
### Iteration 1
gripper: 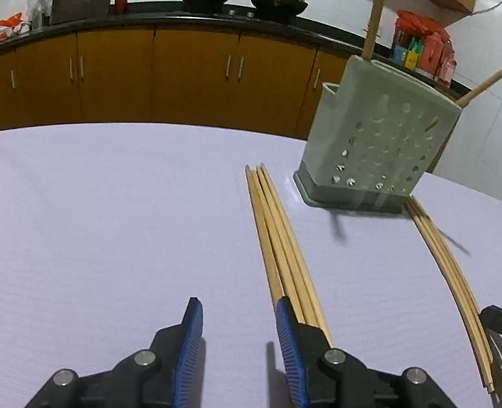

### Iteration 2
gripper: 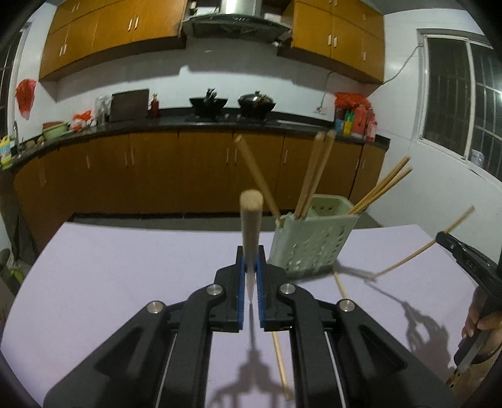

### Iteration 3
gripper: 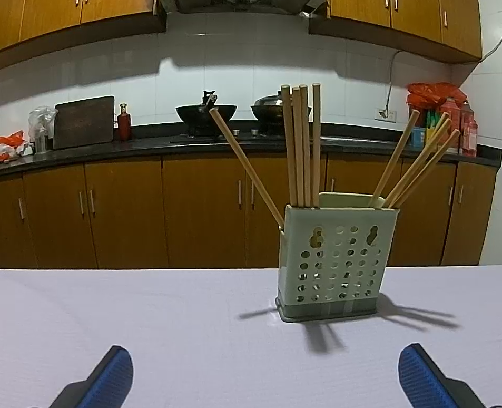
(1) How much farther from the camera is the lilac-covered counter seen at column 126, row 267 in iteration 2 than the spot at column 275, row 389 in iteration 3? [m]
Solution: 0.042
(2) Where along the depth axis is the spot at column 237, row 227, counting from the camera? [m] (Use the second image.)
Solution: 1.543
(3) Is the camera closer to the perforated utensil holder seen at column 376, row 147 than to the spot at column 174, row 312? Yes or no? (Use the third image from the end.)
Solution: no
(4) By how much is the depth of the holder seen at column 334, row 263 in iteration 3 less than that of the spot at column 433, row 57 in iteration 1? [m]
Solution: 1.020
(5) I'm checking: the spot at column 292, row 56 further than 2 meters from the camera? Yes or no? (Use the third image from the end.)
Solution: no
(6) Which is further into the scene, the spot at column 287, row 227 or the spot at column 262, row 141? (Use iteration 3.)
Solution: spot at column 262, row 141
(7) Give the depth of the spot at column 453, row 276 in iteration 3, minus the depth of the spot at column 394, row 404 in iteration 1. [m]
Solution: 0.435
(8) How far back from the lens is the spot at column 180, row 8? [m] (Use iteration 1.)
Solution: 1.372
